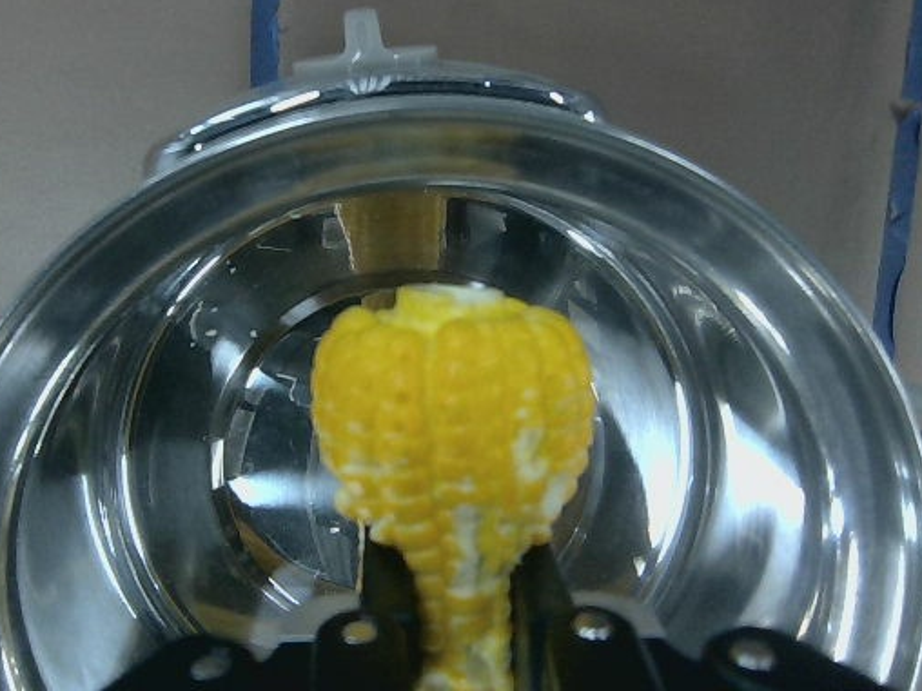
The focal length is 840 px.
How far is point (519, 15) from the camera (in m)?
0.302
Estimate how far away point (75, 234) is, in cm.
17.7
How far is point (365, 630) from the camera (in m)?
0.114
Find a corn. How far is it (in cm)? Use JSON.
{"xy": [454, 408], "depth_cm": 13.9}
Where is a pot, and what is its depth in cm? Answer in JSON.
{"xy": [127, 492], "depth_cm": 25.6}
